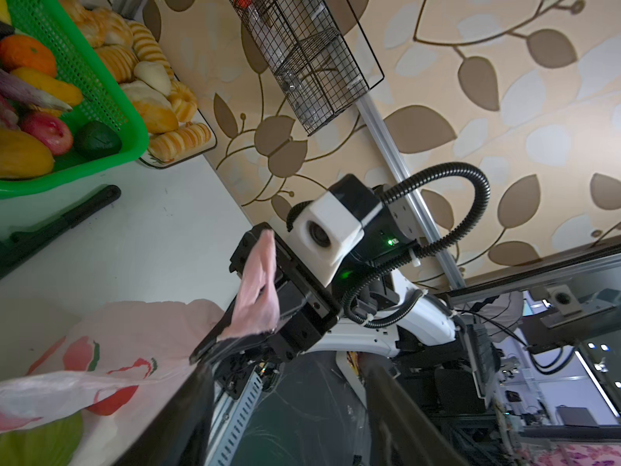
1. Need depth of point x=19, y=217 from the camera. Reply in plain English.
Relative to the camera, point x=19, y=217 sits at a depth of 13.4 in.
2. Estimate the distance from the camera to point x=128, y=147. Reply in plain English.
From where the picture was taken, point x=128, y=147 is about 17.3 in away.
3. I'm trying to tell which is farther from the camera, point x=403, y=338 or point x=442, y=432. Reply in plain English.
Checking point x=403, y=338 against point x=442, y=432, the farther from the camera turns out to be point x=442, y=432.
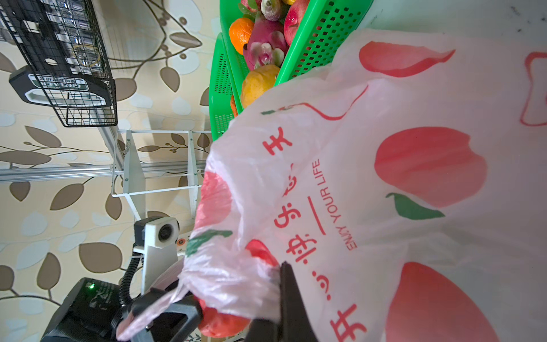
4. Need depth of point x=473, y=30 from the camera. Reply in plain English.
Relative to the camera, point x=473, y=30 sits at a depth of 5.9 in.
5. Estimate the distance from the camera to point x=158, y=186. Reply in plain English.
From where the picture was taken, point x=158, y=186 is about 34.9 in away.
6. I'm trying to tell which is farther from the camera, point x=477, y=28 or point x=170, y=36. Reply in plain English.
Checking point x=477, y=28 against point x=170, y=36, the farther from the camera turns out to be point x=170, y=36.
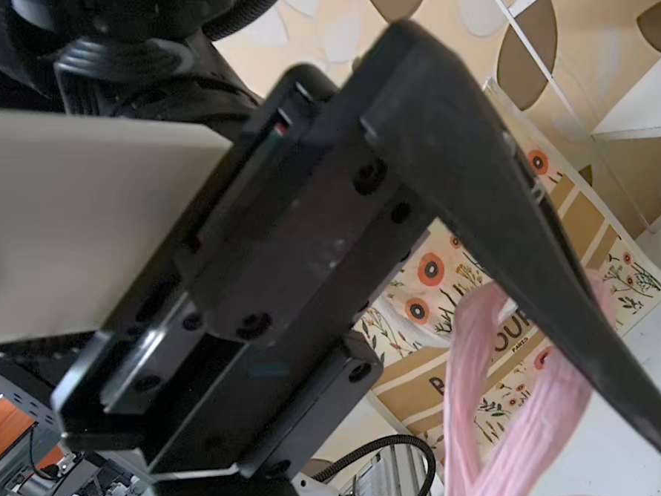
7. Need depth of point x=168, y=289 from the camera. Reply in plain English.
Relative to the camera, point x=168, y=289 sits at a depth of 4.9 in.
8. Estimate the distance from the camera to point x=415, y=423. Reply in plain English.
From where the picture was taken, point x=415, y=423 is about 22.1 in away.
9. I'm trying to tell which is farther from the camera, point x=260, y=113 or point x=407, y=171. Reply in plain English.
Checking point x=260, y=113 against point x=407, y=171, the farther from the camera turns out to be point x=260, y=113.
